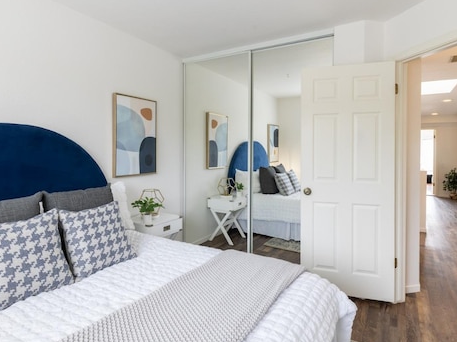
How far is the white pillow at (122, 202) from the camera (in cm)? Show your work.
Edge pixels: (117, 180), (128, 229)
Real size ≈ 40.7 cm
Apparent size = √((128 − 117)² + (229 − 180)²) = 50 px
Focal length ≈ 300 px
Distance = focal length × real size ÷ apparent size = 300 × 40.7 ÷ 50 = 244.2 cm
